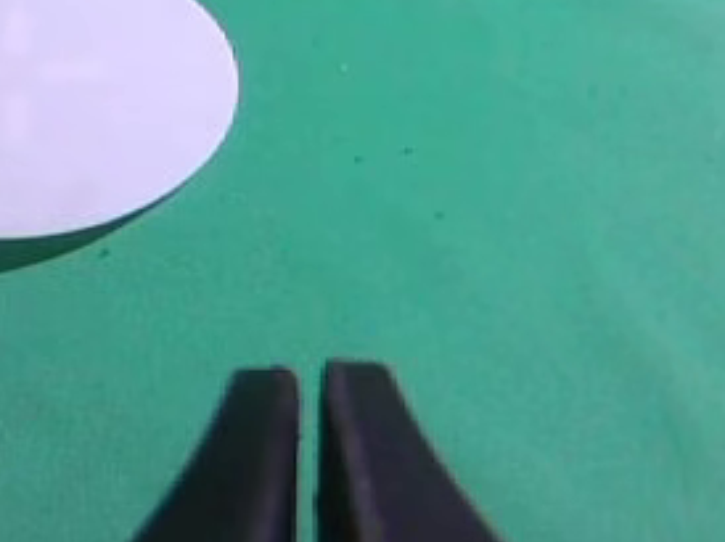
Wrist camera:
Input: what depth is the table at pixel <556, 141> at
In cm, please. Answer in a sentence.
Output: From the viewpoint of this photo, the table at pixel <556, 141> is 33.1 cm away.
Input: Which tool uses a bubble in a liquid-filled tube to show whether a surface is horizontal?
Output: A spirit level
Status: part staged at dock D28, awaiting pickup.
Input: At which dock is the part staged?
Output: D28
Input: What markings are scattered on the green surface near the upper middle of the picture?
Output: Small dark specks
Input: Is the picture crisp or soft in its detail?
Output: The picture is soft and somewhat blurry, with little fine detail.
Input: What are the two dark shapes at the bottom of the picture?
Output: The gripper's fingers
